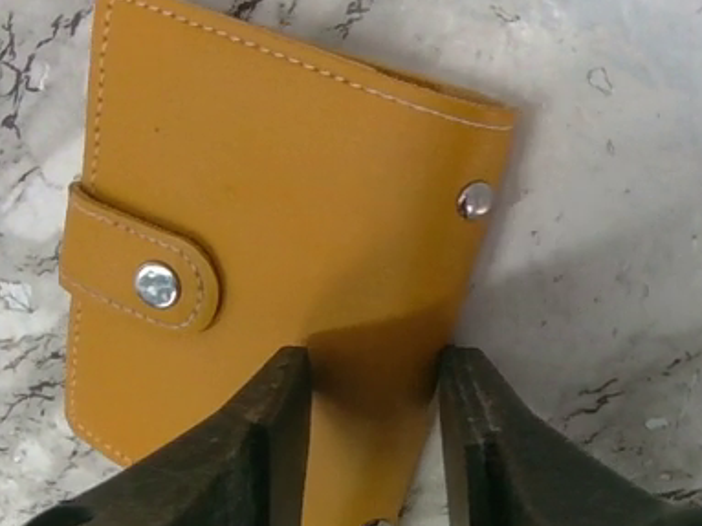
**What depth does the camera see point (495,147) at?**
About 12.7 centimeters.

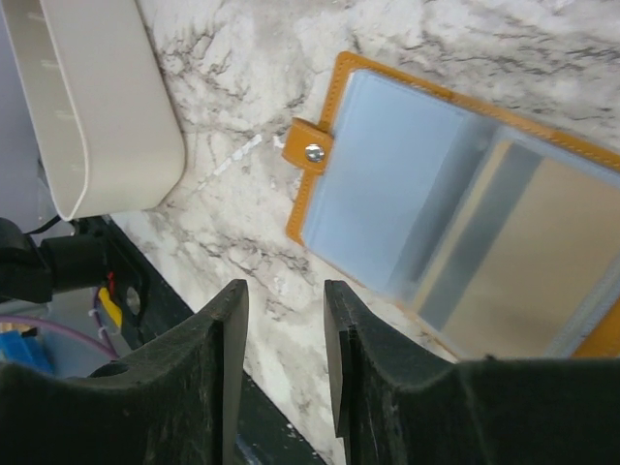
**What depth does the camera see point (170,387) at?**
About 6.1 centimeters.

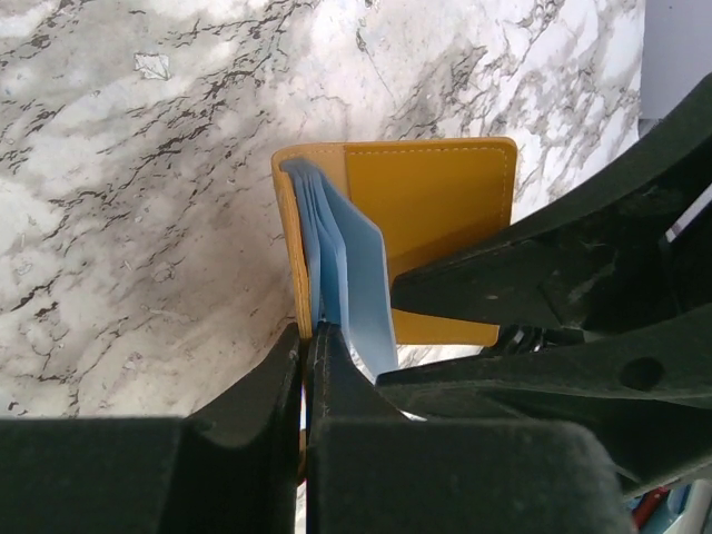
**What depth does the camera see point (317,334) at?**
About 12.9 centimeters.

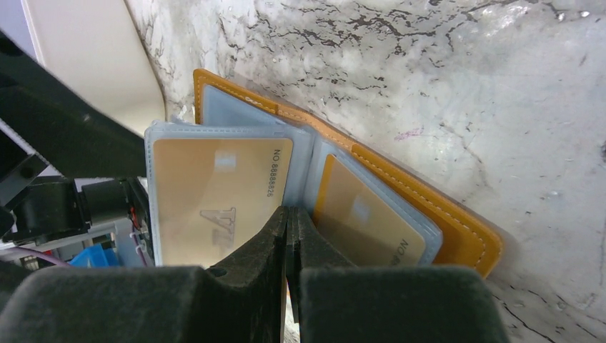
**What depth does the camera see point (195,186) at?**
About 12.1 centimeters.

